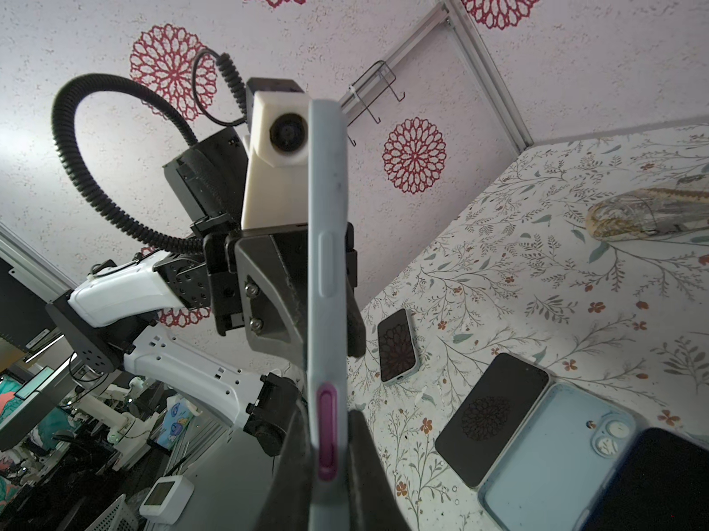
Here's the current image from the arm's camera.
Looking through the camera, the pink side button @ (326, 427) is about 7.6 centimeters away.
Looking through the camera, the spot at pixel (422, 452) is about 39.1 centimeters away.
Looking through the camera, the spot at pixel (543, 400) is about 34.0 centimeters away.
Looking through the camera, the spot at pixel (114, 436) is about 102.1 centimeters away.
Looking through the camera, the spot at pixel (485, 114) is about 77.6 centimeters away.
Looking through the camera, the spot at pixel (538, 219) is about 55.1 centimeters away.
